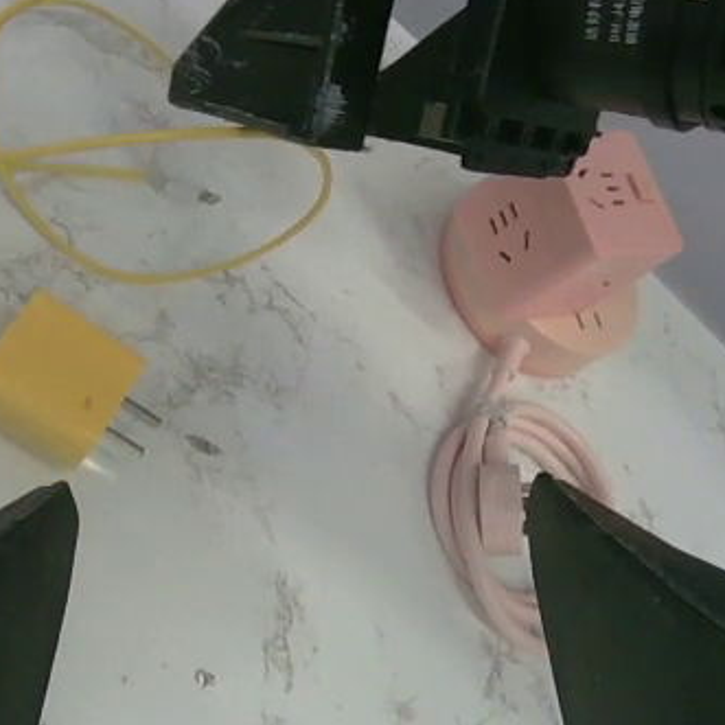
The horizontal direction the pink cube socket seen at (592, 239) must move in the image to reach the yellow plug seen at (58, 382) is left.
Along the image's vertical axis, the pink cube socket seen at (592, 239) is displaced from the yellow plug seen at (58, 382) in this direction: up.
